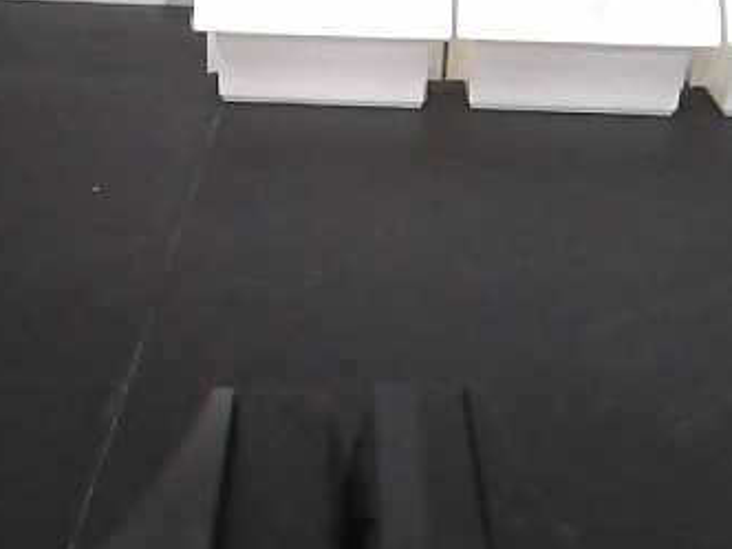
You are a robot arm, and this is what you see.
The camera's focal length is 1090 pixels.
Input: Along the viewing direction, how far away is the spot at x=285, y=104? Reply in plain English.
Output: Seen from the camera, the spot at x=285, y=104 lies at a depth of 0.668m.
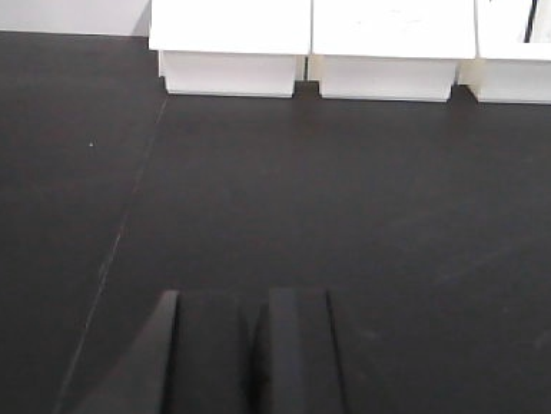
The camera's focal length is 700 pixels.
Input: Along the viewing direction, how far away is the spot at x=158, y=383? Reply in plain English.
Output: Seen from the camera, the spot at x=158, y=383 lies at a depth of 0.090m.
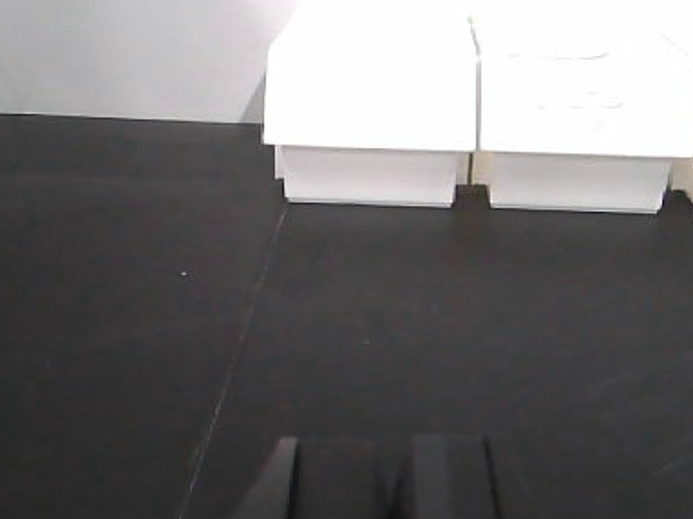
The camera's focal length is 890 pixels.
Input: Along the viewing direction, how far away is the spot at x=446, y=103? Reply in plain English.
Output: Seen from the camera, the spot at x=446, y=103 lies at a depth of 0.643m.
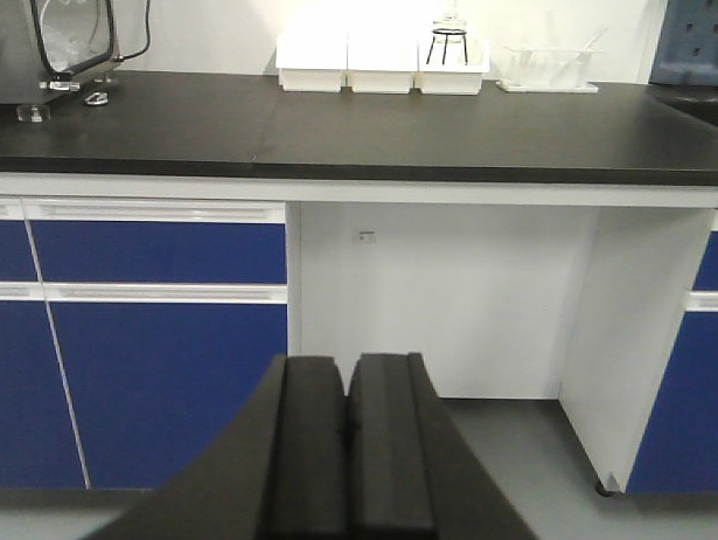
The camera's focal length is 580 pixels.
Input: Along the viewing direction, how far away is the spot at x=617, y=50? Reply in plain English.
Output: Seen from the camera, the spot at x=617, y=50 lies at a depth of 1.451m.
